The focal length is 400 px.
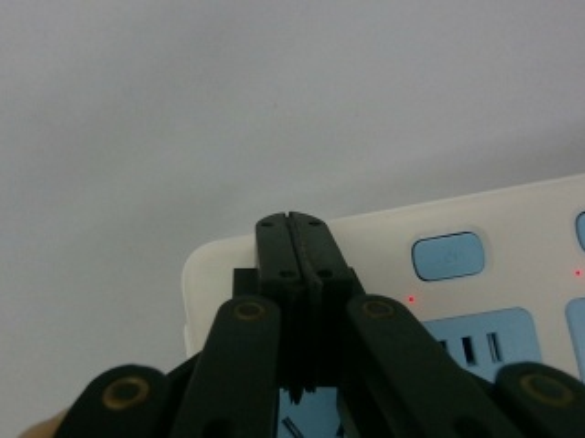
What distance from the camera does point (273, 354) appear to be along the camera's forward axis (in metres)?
0.060

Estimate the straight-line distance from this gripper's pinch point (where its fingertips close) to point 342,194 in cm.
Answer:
3.8

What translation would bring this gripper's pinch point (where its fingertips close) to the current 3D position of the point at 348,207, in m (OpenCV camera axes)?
(0.020, -0.012, 0.029)

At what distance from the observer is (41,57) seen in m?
0.150

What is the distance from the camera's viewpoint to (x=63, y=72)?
0.491ft

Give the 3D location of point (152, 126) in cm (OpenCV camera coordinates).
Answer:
(-5.3, -3.5, 14.7)

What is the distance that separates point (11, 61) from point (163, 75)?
0.215ft

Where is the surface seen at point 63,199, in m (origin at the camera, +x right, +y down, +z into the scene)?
(-0.089, -0.007, 0.146)

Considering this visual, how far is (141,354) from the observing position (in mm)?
141

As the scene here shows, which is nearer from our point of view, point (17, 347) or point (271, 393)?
point (271, 393)

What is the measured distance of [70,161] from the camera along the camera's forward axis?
14.7cm

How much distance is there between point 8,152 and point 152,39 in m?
0.073

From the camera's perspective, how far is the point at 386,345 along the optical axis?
64 mm

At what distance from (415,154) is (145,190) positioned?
9.9 cm

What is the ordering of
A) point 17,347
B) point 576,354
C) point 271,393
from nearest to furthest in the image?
point 271,393
point 576,354
point 17,347

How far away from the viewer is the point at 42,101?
0.489 ft

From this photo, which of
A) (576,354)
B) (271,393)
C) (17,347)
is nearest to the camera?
(271,393)

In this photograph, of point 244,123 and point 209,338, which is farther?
point 244,123

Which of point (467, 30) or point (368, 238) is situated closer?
point (368, 238)

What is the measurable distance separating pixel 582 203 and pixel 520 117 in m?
0.046

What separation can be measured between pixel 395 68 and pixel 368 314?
4.13 inches

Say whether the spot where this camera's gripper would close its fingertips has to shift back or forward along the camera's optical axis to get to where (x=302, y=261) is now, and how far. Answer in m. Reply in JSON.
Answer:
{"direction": "back", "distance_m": 0.030}

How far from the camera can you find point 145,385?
0.056 meters

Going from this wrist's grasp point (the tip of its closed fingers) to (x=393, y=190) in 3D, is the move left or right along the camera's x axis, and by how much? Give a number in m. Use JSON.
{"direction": "right", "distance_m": 0.036}

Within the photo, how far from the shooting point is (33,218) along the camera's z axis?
0.146 m

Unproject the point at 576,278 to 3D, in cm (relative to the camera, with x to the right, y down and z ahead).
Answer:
(7.2, 1.5, 10.8)

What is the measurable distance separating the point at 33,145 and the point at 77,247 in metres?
0.045
